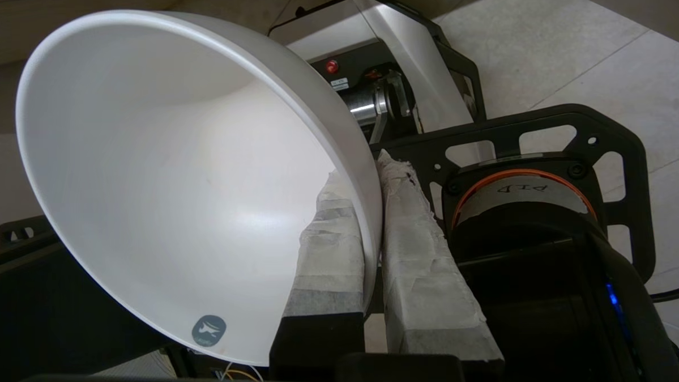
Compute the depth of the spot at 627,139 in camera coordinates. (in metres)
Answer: Estimated at 0.248 m.
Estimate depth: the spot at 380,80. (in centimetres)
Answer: Its depth is about 83.5 cm.
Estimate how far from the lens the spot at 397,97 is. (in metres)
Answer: Roughly 0.849 m.
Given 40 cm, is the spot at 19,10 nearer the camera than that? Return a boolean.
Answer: False
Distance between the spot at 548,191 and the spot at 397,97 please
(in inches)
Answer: Approximately 25.8 in.
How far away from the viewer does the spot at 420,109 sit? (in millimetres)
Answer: About 811 mm.
